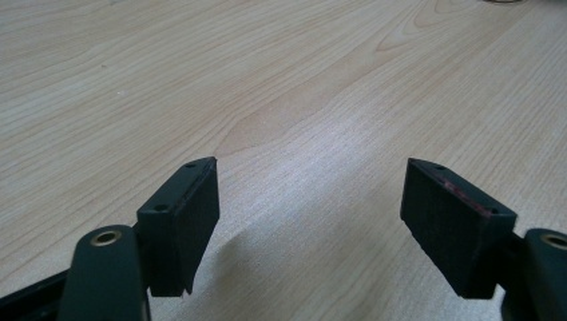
distance from camera to the surface at (118, 214) (millimeters)? Leave out the unit.
121

How far is the surface at (459, 222) to the surface at (118, 214) (millimeters)? Leave out the unit.
123

How far into the scene is the surface at (459, 222), counting from the camera (millimeters)? Leave out the unit.
72

Can you tell how much farther the camera is from the surface at (360, 197) than from the surface at (431, 170) (millimeters)? Leave out the unit.
41

Estimate the camera's range to the surface at (43, 159). Measure in millimeters. Leave out the unit.
137

What distance separates the surface at (183, 142) from the camera (millimeters)? Leave out the unit.
144

what is distance of the surface at (158, 154) to the camera
Measure in millimeters. Leave out the unit.
140

The surface at (43, 159) is how far from the surface at (431, 170) (millimeters)? Leave out the unit.
166

